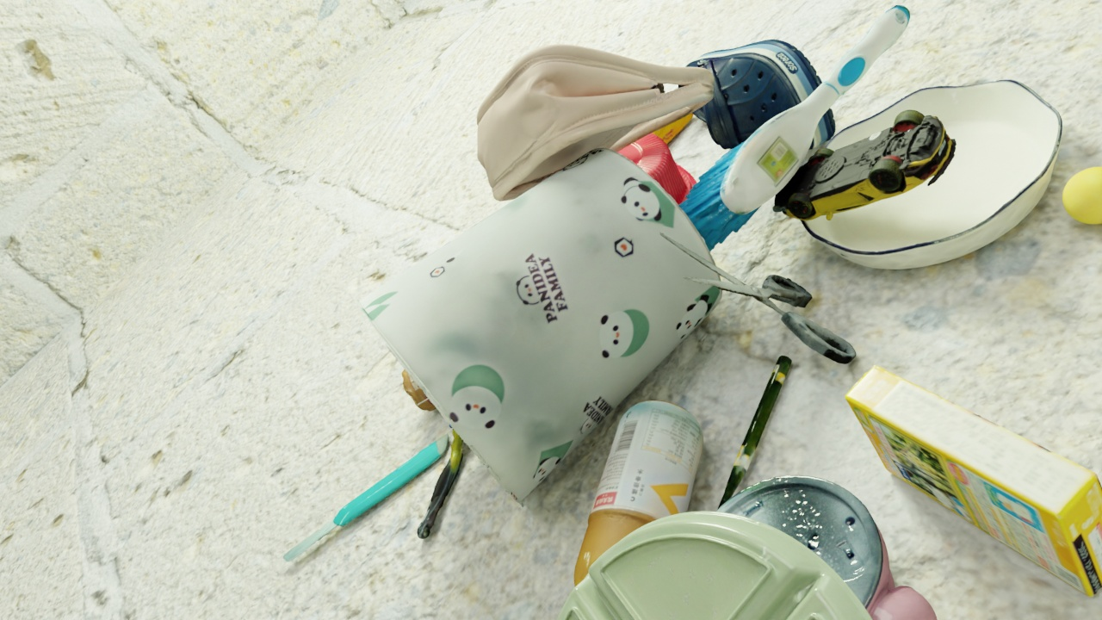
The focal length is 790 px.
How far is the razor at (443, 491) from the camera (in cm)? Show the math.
Opposite edges: (461, 437), (424, 539)
Real size across the view ≈ 10.7 cm
Size in the image = √((461 - 424)² + (539 - 437)²) = 109 px
Depth = focal length × real size / size in the image = 790 × 10.7 / 109 = 77.6 cm
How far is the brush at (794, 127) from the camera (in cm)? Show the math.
Opposite edges: (690, 220), (909, 20)
Real size across the view ≈ 27.0 cm
Size in the image = √((909 - 690)² + (220 - 20)²) = 297 px
Depth = focal length × real size / size in the image = 790 × 27.0 / 297 = 71.8 cm
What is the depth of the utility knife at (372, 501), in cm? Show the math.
Opposite edges: (284, 559), (449, 441)
Real size across the view ≈ 21.4 cm
Size in the image = √((449 - 284)² + (559 - 441)²) = 203 px
Depth = focal length × real size / size in the image = 790 × 21.4 / 203 = 83.3 cm
